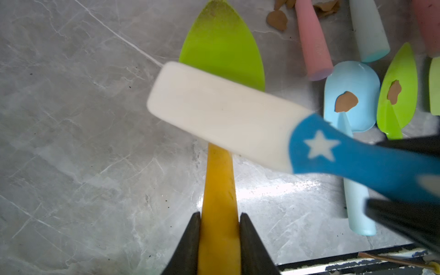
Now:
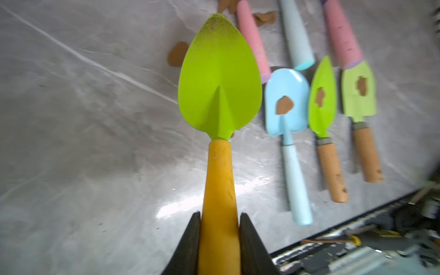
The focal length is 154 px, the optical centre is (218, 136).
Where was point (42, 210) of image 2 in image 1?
[127, 183]
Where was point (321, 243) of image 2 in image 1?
[385, 260]
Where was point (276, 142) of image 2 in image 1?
hidden
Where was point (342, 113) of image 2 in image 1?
[426, 111]
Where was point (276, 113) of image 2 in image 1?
[336, 110]
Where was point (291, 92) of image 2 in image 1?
[355, 86]
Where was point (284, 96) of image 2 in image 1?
[346, 92]
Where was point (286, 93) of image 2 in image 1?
[349, 88]
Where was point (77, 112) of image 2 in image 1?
hidden
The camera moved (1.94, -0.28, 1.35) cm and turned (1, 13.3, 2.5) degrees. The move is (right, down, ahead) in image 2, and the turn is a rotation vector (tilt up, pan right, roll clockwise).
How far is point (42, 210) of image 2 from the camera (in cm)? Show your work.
Same point in image 1: (127, 183)
Lens distortion: small
Corrected for the turn = (127, 183) rotated by (-1, -13.3, -2.5) degrees = (72, 201)
Parallax in x = 72 - 42 = 30 px
Pixels from centre = 72 - 218 = -146 px
Depth = (focal length * move right - pixels from centre * move ahead) / parallax = (154 * 1.94 - (-146) * 1.35) / 30 = (298.76 - (-197.1)) / 30 = 495.86 / 30 = 16.5 cm
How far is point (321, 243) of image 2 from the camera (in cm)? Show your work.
Same point in image 1: (385, 260)
Lens distortion: small, but non-square pixels can throw off triangulation
Depth by eye ≈ 24.9 cm
